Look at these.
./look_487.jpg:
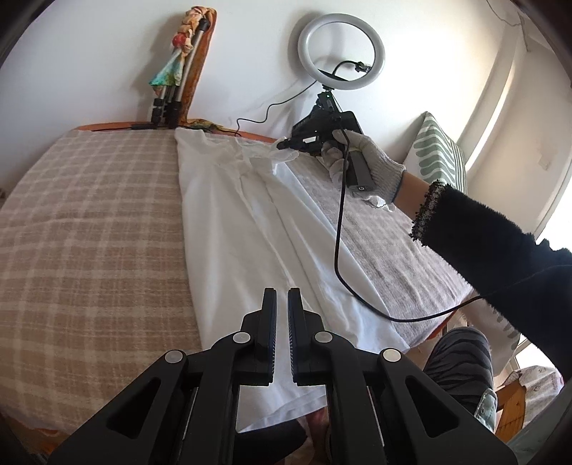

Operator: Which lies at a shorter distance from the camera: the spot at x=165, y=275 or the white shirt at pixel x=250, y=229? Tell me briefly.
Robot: The spot at x=165, y=275, by the look of it.
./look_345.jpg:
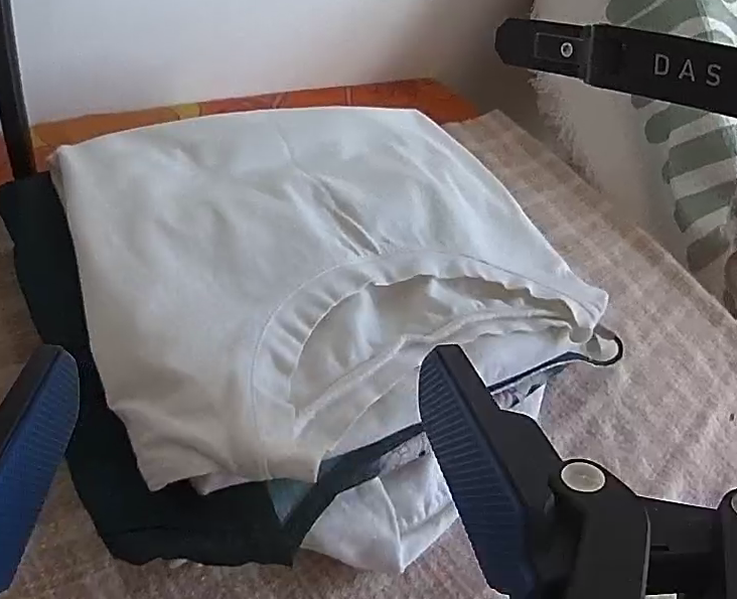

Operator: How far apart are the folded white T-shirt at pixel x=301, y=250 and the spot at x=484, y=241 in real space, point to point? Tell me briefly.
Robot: Approximately 105 mm.
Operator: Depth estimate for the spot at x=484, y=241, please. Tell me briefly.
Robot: The depth is 312 mm.
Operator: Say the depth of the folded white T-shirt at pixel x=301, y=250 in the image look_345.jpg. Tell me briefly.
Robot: That's 254 mm.
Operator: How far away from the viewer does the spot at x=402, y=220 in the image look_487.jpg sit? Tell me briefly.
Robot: Its depth is about 534 mm.
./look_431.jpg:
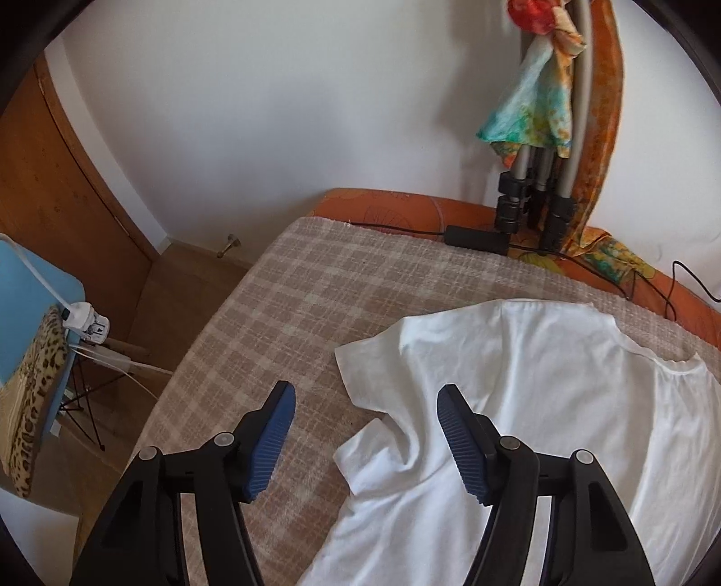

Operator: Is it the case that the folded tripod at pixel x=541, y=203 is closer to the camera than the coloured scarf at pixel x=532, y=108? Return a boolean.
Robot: False
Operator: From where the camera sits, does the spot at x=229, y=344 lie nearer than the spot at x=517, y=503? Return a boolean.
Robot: False
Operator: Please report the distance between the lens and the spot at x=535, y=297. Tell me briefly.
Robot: That's 214 mm.
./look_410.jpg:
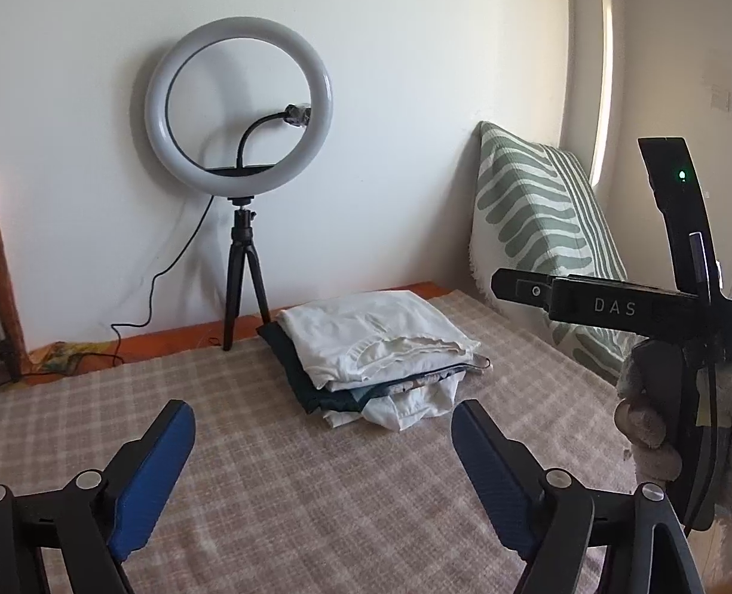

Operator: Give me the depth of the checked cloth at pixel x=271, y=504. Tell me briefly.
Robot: 302 mm.
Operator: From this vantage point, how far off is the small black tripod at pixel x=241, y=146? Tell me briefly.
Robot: 440 mm.
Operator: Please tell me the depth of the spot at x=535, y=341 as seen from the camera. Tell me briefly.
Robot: The depth is 667 mm.
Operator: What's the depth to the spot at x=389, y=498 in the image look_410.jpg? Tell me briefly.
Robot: It's roughly 329 mm from the lens.
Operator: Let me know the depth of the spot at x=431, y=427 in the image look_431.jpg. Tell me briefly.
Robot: Maybe 162 mm.
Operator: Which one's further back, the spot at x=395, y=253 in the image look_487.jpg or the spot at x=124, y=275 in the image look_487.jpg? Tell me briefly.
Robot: The spot at x=395, y=253 in the image look_487.jpg is deeper.
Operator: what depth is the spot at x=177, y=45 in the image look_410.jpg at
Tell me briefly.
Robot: Maybe 334 mm.
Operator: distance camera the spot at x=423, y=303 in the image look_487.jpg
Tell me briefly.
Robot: 301 mm from the camera.
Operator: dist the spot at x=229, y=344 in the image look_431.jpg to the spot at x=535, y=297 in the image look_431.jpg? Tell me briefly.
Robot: Around 297 mm.
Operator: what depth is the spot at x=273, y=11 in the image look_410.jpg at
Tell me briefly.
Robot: Around 418 mm.
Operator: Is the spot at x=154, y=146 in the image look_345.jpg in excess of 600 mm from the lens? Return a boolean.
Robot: False
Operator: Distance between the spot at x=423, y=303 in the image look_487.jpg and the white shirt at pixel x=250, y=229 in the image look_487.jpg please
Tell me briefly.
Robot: They're about 303 mm apart.
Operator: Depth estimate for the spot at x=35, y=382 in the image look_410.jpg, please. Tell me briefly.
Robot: 351 mm from the camera.
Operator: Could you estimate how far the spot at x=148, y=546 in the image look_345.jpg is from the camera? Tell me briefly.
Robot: I'd say 168 mm.
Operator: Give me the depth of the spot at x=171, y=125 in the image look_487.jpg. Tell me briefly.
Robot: It's about 449 mm away.
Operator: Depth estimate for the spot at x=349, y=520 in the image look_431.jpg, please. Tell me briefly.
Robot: Roughly 141 mm.
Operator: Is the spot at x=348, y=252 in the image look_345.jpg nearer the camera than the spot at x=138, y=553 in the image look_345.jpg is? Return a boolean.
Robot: False
